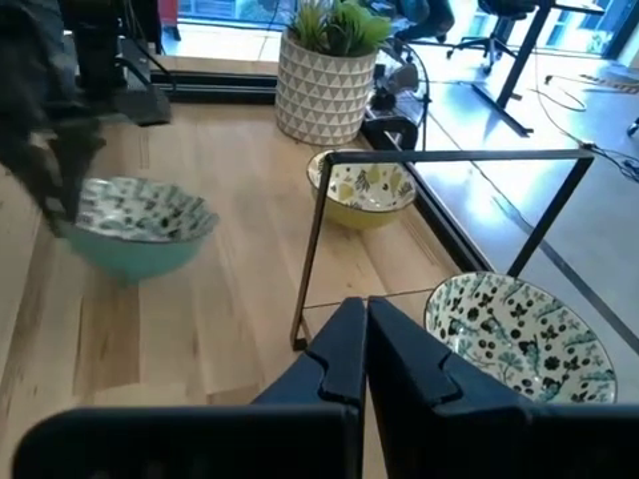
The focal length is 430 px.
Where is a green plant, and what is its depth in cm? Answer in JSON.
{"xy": [336, 28], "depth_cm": 54.0}
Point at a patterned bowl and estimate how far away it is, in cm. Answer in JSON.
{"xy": [495, 318], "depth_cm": 32.2}
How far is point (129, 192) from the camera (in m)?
0.394
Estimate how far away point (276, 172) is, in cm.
54.8
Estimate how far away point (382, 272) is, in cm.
44.6
